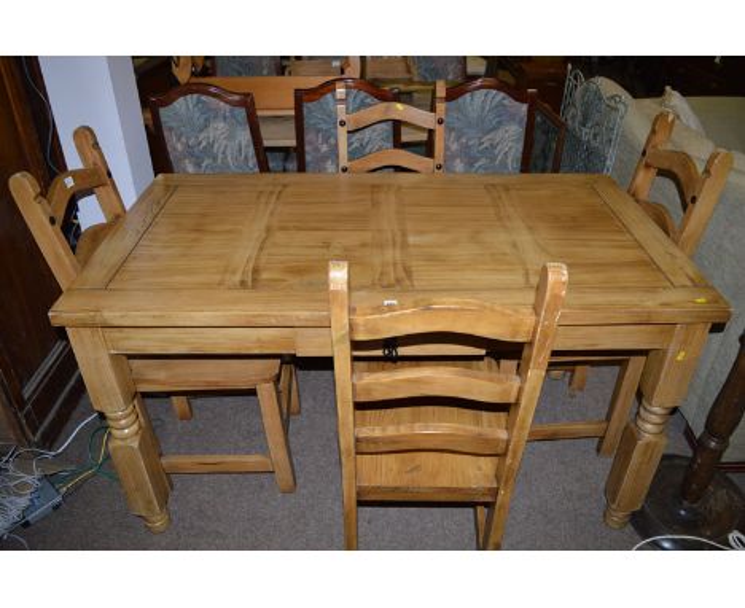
From where this photo was taken, how far away is the chair backrest at [441, 373] in centimetres? No need to be exact. Say it as you would aloud.
=> one hundred forty-eight centimetres
Which is closer: the table apron at [323, 339], the point at [518, 107]?
=> the table apron at [323, 339]
If I'm looking through this camera, how far away is the ladder back chair at [145, 366] in centimetres? No need to be exact. Say it as you would aloud.
=> one hundred ninety-six centimetres
How far apart are the wooden dining table at [398, 255] and the chair backrest at [441, 373] in real space, point to point in centimetres? No need to be exact. Say it as you would aloud.
=> forty-five centimetres
Looking at this photo, is the point at [174, 303] or the point at [261, 508] farther from where the picture was taken?
=> the point at [261, 508]
What's the depth of the wooden dining table at [398, 255] in this frame in centimetres? No need to be exact. Say it as you would aloud.
=> one hundred eighty-five centimetres
